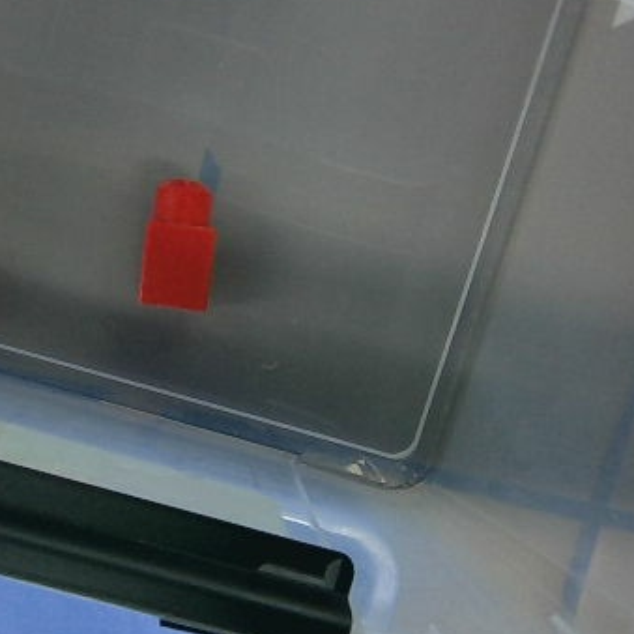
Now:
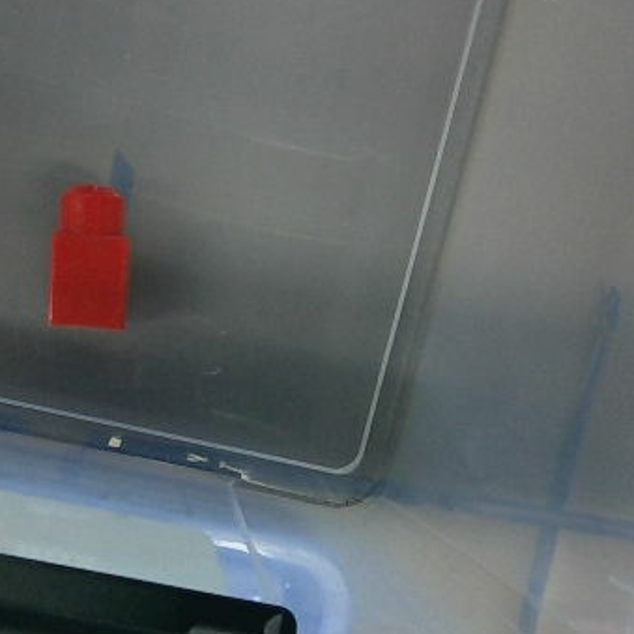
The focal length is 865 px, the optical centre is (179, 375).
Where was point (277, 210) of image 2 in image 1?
[351, 212]
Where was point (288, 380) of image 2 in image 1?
[352, 369]
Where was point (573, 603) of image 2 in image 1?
[606, 576]
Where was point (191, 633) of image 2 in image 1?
[262, 569]
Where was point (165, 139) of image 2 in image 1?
[251, 142]
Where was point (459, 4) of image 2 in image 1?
[531, 29]
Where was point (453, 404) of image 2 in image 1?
[506, 402]
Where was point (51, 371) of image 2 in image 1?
[135, 348]
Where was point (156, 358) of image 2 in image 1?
[230, 341]
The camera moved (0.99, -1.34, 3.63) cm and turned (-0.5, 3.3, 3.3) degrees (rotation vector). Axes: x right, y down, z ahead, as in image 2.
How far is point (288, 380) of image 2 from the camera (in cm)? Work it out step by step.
In image 1: (352, 369)
Lens distortion: small
Without the rotation = (352, 369) rotated by (0.5, -3.3, -3.3) degrees = (300, 353)
Disparity in y = 353 - 380 = -27 px
Pixels from centre = 353 - 375 = -22 px
Depth = (focal length * move down - pixels from centre * move ahead) / disparity = (865 * (-1.34) - (-22) * 3.63) / (-27) = (-1159.1 - (-79.86)) / (-27) = -1079.24 / (-27) = 40.0 cm
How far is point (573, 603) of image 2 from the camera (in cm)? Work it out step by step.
In image 1: (606, 576)
Lens distortion: small
Without the rotation = (606, 576) rotated by (0.5, -3.3, -3.3) degrees = (555, 540)
Disparity in y = 540 - 603 = -63 px
Pixels from centre = 540 - 375 = 165 px
Depth = (focal length * move down - pixels from centre * move ahead) / disparity = (865 * (-1.34) - 165 * 3.63) / (-63) = (-1159.1 - 598.95) / (-63) = -1758.05 / (-63) = 27.9 cm
